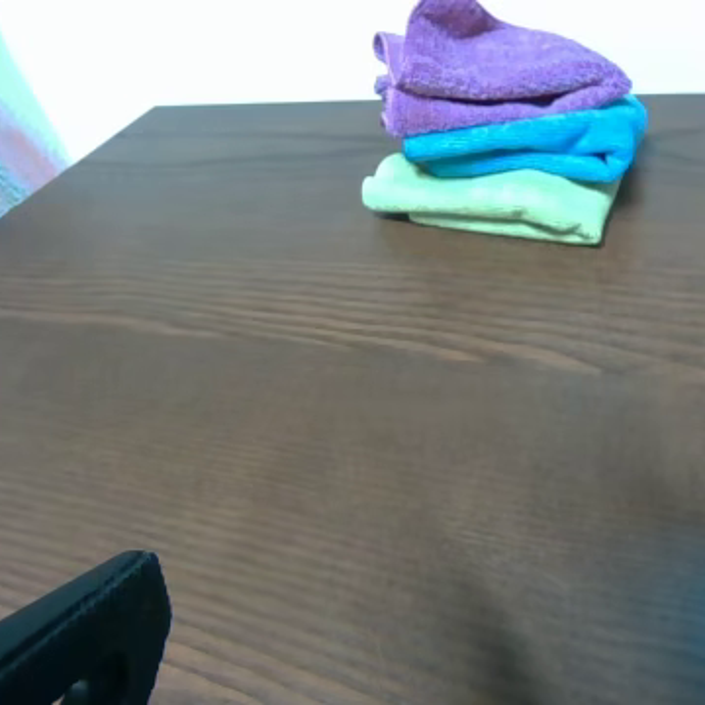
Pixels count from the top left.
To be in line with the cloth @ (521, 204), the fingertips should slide 5 centimeters right.
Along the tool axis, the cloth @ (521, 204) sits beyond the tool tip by 31 centimeters.
